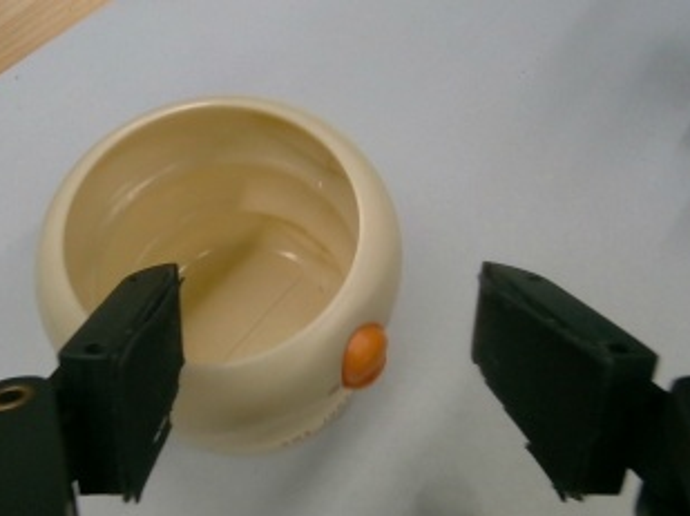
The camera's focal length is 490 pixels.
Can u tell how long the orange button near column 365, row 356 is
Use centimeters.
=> 1.6 centimeters.
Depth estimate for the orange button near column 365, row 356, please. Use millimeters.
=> 118 millimeters.
